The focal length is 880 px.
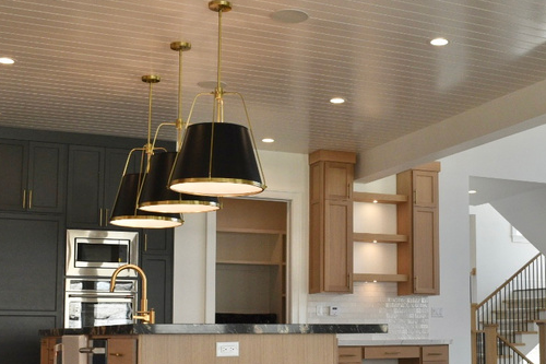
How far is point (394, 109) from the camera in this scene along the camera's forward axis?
7.71 meters

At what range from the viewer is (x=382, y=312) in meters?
9.79

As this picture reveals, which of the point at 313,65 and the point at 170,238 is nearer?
the point at 313,65

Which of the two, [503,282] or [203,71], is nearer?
[203,71]

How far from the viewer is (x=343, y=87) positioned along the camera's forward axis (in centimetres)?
711

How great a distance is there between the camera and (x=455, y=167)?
10137mm

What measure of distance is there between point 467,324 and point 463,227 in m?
1.13

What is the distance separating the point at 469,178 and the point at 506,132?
3.06 meters

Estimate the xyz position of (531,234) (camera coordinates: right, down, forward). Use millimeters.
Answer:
(3650, 731, 12086)

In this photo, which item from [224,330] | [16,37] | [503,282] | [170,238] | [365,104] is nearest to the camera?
[224,330]

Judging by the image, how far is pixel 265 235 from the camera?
1085 cm

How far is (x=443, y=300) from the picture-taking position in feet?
32.6

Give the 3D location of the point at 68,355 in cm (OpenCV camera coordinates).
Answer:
(-131, 113, 582)

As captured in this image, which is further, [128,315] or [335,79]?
[128,315]

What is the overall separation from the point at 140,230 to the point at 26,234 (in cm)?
103

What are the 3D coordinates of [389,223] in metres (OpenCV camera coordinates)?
(1.33, 0.47, 10.00)

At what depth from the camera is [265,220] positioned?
10.8m

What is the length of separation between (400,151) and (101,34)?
12.0 ft

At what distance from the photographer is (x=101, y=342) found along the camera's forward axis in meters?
4.85

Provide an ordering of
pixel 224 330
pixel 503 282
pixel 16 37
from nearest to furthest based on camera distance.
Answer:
pixel 224 330 → pixel 16 37 → pixel 503 282

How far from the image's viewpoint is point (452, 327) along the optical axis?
9939 millimetres

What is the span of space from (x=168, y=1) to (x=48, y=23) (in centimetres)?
92

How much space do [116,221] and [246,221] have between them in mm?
4664
